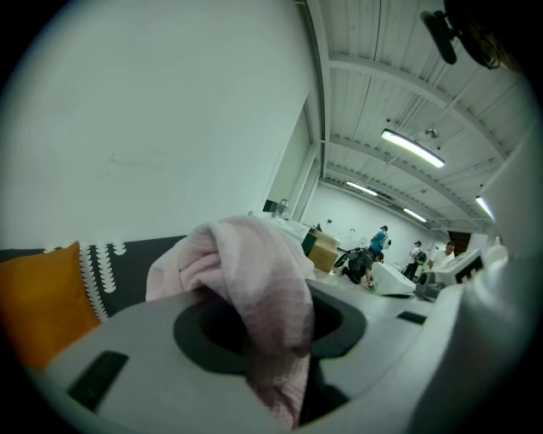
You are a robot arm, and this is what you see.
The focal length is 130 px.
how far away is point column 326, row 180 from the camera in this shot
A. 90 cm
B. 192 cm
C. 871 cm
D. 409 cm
D. 409 cm
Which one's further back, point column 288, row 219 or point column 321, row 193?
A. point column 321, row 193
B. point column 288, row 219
A. point column 321, row 193
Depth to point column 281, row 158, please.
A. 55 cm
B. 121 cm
B. 121 cm
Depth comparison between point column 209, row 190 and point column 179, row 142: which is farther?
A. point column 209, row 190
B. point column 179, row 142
A. point column 209, row 190
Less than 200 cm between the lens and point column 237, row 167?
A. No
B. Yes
B. Yes
